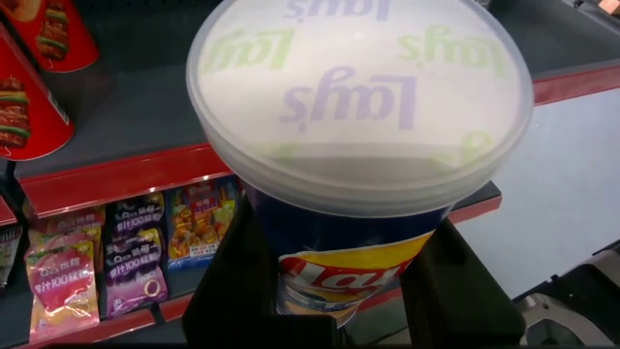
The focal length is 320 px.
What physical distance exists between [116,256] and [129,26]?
17.55 inches

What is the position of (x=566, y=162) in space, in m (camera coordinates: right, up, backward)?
(1.298, 0.099, -1.630)

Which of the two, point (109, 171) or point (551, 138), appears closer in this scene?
point (109, 171)

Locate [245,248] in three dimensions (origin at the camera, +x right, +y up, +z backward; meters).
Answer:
(-0.017, -0.017, -0.081)

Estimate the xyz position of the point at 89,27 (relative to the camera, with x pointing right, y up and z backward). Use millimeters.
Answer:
(-311, 214, -436)

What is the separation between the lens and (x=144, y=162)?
304 mm

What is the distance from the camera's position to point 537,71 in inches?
17.47

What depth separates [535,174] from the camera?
5.113 ft

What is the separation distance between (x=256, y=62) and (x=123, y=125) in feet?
1.065

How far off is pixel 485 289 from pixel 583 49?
612 millimetres

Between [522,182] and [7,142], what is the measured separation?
70.26 inches

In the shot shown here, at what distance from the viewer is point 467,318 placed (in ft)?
0.226

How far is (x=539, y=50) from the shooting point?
482mm

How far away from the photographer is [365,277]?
0.079 metres

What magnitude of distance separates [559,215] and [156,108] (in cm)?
171.8

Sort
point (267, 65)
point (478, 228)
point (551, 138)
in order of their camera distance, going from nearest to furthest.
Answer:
1. point (267, 65)
2. point (478, 228)
3. point (551, 138)

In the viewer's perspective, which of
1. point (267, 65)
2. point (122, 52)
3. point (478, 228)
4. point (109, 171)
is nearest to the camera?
point (267, 65)

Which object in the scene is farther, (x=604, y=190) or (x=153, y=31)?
(x=604, y=190)

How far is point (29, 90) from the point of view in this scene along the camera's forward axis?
261 mm

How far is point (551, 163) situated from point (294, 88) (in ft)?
6.480

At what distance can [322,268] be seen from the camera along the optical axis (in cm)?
7.5

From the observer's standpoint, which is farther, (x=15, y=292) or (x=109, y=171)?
(x=15, y=292)

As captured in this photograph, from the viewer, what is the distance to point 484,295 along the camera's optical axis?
0.073 meters
